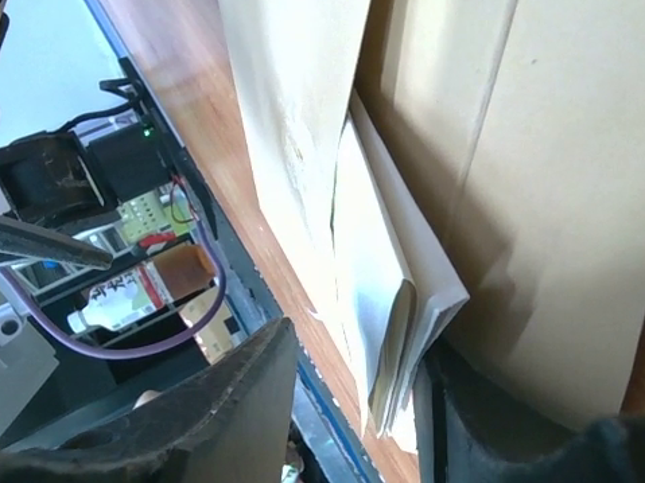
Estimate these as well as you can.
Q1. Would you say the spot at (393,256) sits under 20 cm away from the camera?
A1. yes

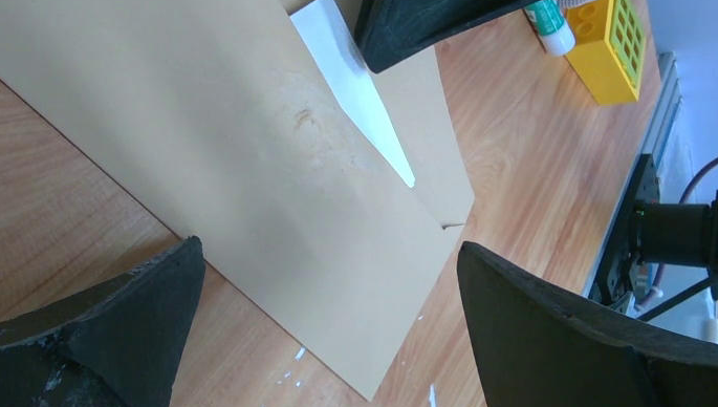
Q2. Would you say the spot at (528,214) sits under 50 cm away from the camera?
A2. yes

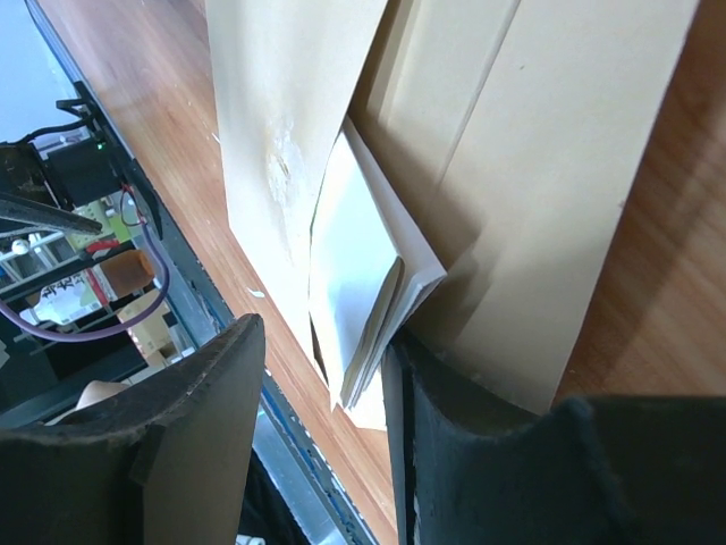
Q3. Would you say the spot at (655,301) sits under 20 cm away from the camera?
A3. yes

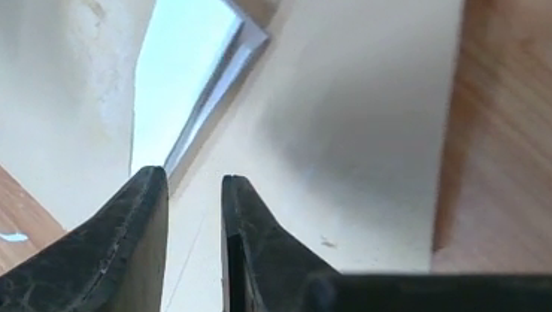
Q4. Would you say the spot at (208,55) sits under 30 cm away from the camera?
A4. yes

